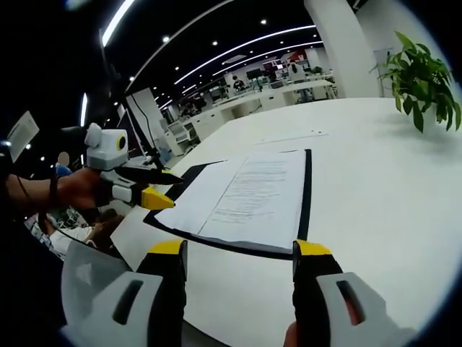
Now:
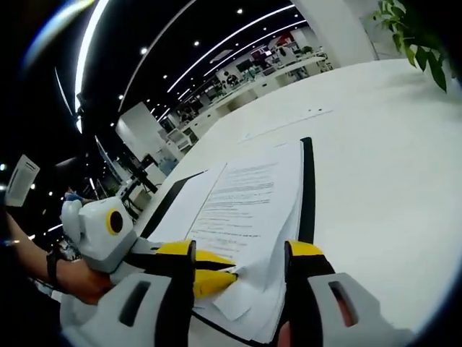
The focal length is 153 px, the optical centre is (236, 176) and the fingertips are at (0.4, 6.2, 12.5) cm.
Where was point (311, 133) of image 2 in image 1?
[312, 147]
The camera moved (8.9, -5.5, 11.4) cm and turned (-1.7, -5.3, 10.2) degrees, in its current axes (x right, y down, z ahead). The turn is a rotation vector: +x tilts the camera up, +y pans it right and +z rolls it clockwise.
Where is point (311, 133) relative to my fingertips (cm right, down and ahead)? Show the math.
Match in image 1: (312, 147)
Lens distortion: too large to triangulate
Estimated depth ≈ 27.1 cm
Right of the camera ≈ 14.9 cm
Down from the camera ≈ -8.7 cm
Offset = (right, down, depth) - fingertips = (14.9, -8.7, 27.1) - (0.4, 6.2, 12.5) = (14.5, -14.9, 14.6) cm
Would the fingertips close on that exact spot? no
